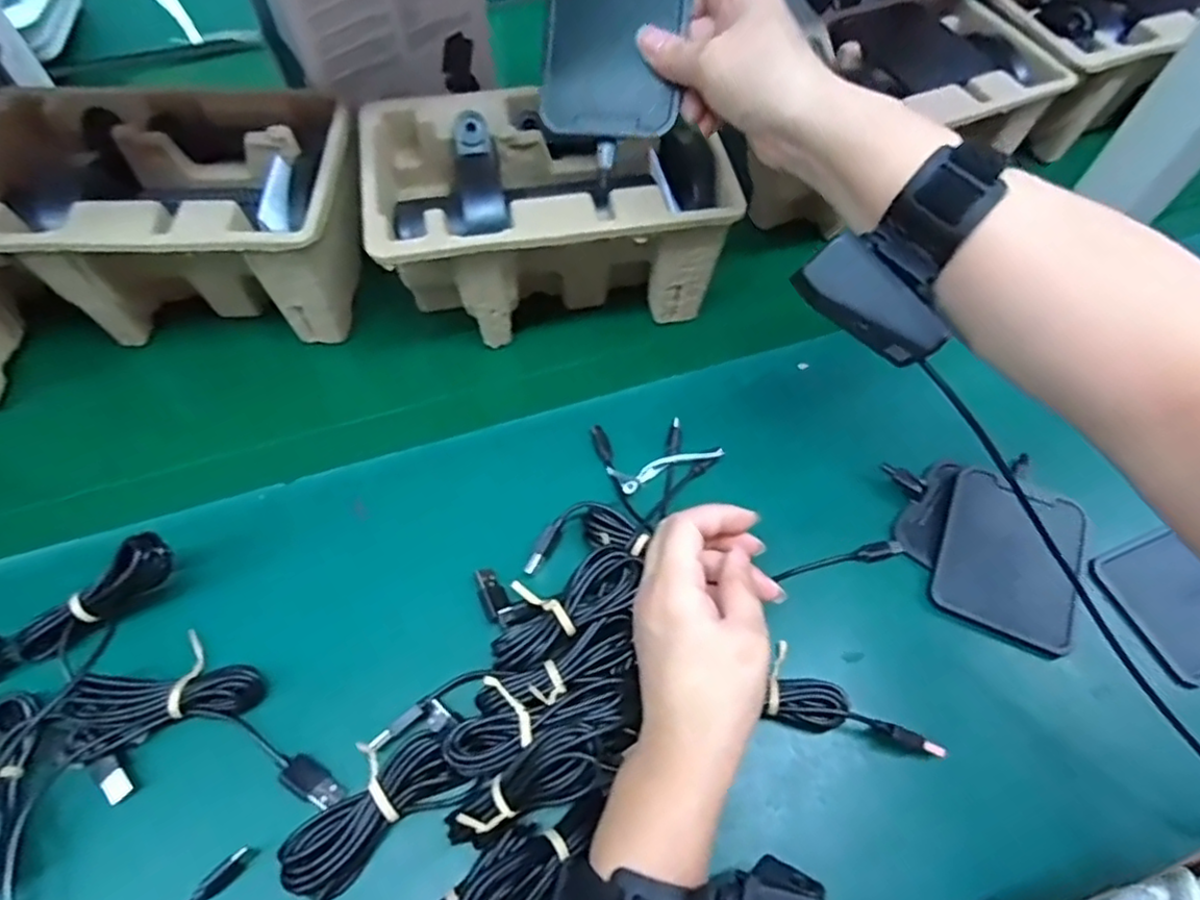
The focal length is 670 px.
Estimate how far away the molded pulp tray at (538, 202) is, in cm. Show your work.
Opposite edges: (361, 216), (744, 216)
Physical span ≈ 26.3 cm
Span in pixels = 744 − 361 = 383 px
Depth = focal length × physical span / span in pixels = 670 × 26.3 / 383 = 46.0 cm
